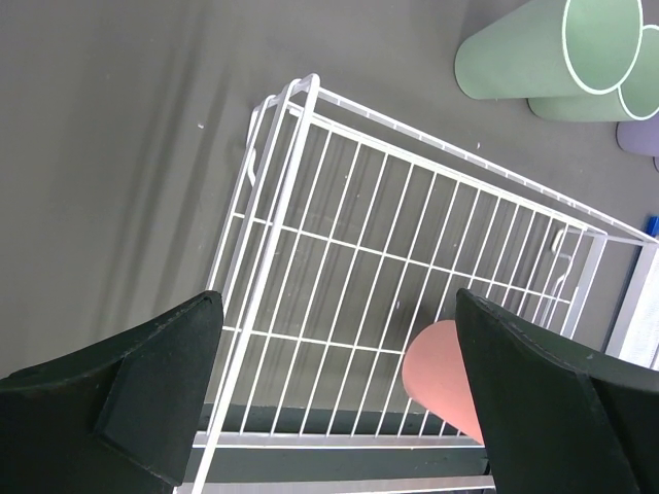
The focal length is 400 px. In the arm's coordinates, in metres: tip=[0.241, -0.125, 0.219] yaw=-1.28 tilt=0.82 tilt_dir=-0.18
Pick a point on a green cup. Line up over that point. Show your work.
Green cup: pixel (552, 46)
Going straight down, the gripper lands at: (231, 236)
Error right in the picture ~ 0.206 m
Error up in the picture ~ 0.137 m
Picture right, in the arm's axes = (cos(yaw), sin(yaw)) = (cos(-1.28), sin(-1.28)) = (0.287, -0.958)
Picture up, in the arm's axes = (-sin(yaw), cos(yaw)) = (0.958, 0.287)
Move = error right * picture right + error up * picture up = 0.206 * (0.287, -0.958) + 0.137 * (0.958, 0.287) = (0.190, -0.158) m
New position = tip + move = (0.241, -0.125) + (0.190, -0.158) = (0.431, -0.283) m
Distance to move = sqrt(0.190**2 + (-0.158)**2) = 0.247 m
Lined up before moving (within 0.02 m)? 0.247 >= 0.02, so no
